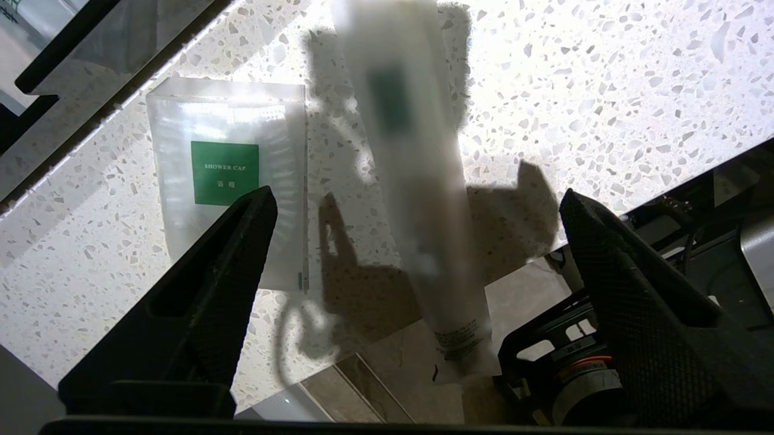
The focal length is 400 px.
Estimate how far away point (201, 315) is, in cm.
8.4
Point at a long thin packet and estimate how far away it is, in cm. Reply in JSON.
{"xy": [416, 199], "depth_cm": 17.2}
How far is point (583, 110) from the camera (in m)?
0.162
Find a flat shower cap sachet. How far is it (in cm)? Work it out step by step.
Position in the image: (227, 174)
Edge pixels: (159, 185), (304, 183)
Size in pixels = √((304 - 159)² + (185 - 183)²) = 145 px
Physical size ≈ 6.5 cm
Distance = focal length · physical size / size in pixels = 400 · 6.5 / 145 = 17.9 cm
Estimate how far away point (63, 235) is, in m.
0.202
